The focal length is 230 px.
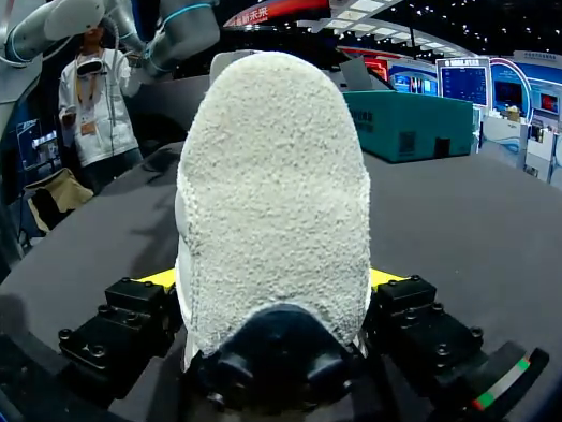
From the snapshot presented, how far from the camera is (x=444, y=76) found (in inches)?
187.06

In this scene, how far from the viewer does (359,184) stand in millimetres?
68

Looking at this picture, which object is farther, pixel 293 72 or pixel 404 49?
pixel 404 49

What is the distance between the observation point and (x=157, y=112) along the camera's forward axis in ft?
7.11

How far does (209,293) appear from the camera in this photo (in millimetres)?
63

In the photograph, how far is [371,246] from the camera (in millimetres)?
194

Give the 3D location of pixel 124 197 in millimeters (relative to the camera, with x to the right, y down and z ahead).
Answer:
(-280, -18, 341)

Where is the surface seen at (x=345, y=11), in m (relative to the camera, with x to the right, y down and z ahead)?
(1.930, -5.467, 4.329)

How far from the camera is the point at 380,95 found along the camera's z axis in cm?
38.4

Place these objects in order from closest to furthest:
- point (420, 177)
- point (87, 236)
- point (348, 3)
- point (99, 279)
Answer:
point (99, 279) → point (87, 236) → point (420, 177) → point (348, 3)

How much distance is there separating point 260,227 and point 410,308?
2.47 inches

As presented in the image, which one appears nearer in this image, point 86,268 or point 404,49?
point 86,268

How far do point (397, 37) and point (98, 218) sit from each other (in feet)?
26.14

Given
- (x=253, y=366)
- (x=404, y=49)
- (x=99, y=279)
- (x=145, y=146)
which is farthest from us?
(x=404, y=49)

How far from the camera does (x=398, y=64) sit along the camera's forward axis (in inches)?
200.62

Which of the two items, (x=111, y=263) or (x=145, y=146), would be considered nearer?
(x=111, y=263)

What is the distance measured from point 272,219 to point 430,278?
6.02 inches

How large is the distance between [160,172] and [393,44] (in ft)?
24.76

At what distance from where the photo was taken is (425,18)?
11.692 feet

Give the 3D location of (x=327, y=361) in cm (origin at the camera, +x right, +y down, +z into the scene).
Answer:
(1.3, 4.1, 5.1)

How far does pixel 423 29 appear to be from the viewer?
4103mm

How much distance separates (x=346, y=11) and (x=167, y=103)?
19.016ft

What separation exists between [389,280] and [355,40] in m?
7.13
